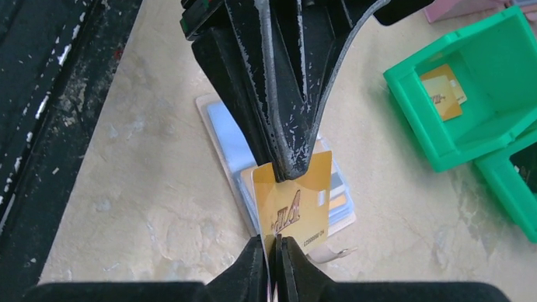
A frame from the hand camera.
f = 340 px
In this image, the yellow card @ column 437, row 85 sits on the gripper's right.
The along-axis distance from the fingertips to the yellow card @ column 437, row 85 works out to 11 in.
